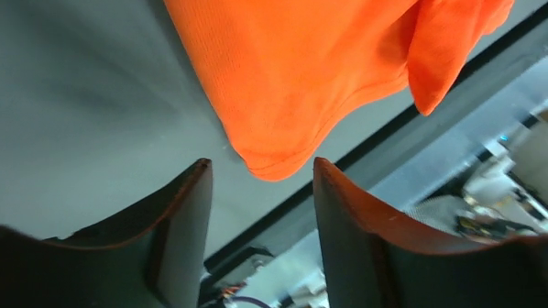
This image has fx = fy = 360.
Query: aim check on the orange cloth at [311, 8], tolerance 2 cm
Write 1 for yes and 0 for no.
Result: 0
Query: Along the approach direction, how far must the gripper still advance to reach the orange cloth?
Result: 4.2 cm.
